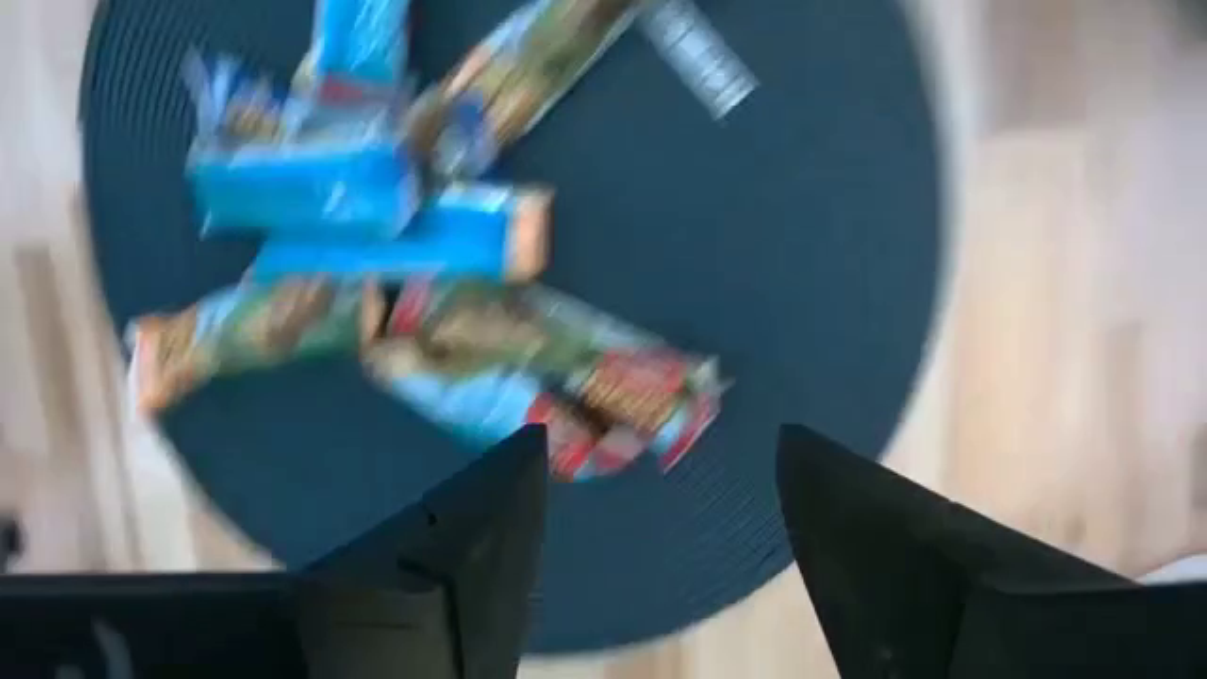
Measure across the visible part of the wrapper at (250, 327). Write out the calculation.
Physical size ≈ 3.5 cm
Opposite edges: (239, 287), (262, 366)
Apparent size = sqrt((262 - 239)^2 + (366 - 287)^2) = 82 px
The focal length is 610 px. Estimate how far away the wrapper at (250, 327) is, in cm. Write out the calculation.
Distance from the camera = focal length * physical size / apparent size = 610 * 3.5 / 82 = 26.0 cm
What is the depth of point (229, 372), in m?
0.270
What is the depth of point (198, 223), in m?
0.281
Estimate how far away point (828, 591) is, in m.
0.087
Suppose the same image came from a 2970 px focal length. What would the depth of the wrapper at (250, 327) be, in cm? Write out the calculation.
Distance from the camera = focal length * physical size / apparent size = 2970 * 3.5 / 82 = 126.8 cm
